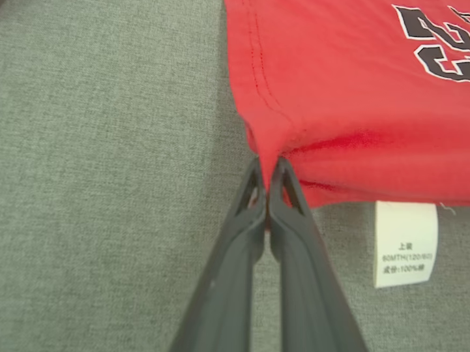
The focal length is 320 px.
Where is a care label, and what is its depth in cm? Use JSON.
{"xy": [406, 244], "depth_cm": 11.8}
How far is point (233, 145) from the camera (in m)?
0.15
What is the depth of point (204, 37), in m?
0.18
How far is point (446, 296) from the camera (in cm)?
15.2
